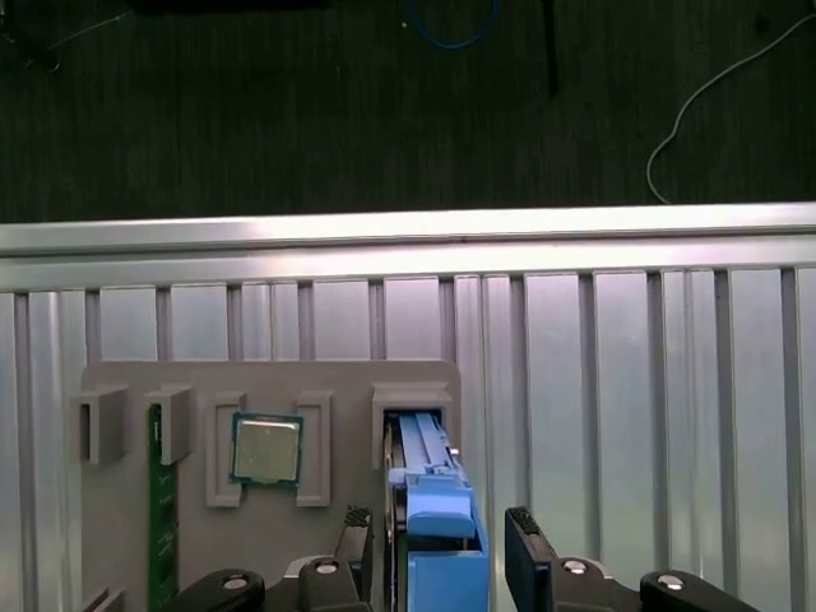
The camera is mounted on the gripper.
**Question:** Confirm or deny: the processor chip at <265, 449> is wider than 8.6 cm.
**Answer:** No

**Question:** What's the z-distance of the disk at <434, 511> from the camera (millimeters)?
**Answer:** Roughly 129 mm

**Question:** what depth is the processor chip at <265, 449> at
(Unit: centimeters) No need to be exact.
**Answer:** Roughly 26 cm

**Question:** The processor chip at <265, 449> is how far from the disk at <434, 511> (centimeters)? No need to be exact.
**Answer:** Roughly 16 cm

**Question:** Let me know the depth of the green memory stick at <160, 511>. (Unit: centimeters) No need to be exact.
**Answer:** Roughly 25 cm

